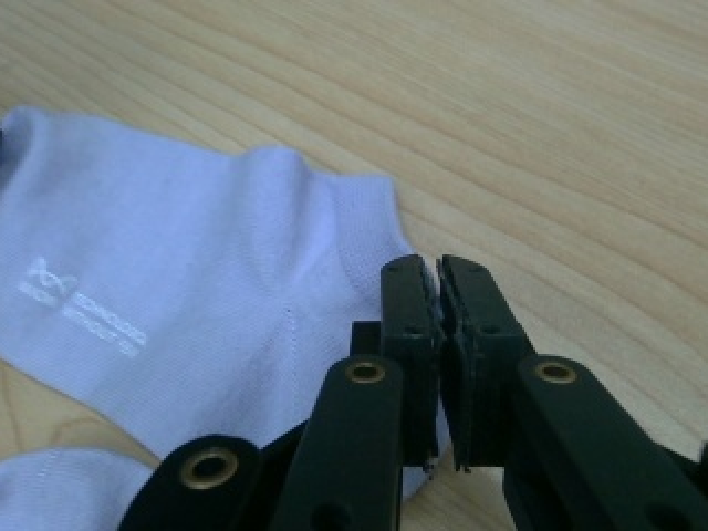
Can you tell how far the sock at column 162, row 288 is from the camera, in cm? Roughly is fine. Around 14 cm.
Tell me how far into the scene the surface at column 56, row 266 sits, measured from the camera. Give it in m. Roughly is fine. Around 0.15 m.
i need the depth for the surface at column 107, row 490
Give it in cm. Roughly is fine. 12 cm, roughly.
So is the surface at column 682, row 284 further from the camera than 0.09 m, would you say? yes
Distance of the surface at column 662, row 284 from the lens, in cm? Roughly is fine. I'd estimate 12 cm.
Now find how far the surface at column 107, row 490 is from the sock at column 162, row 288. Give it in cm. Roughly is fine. Around 5 cm.
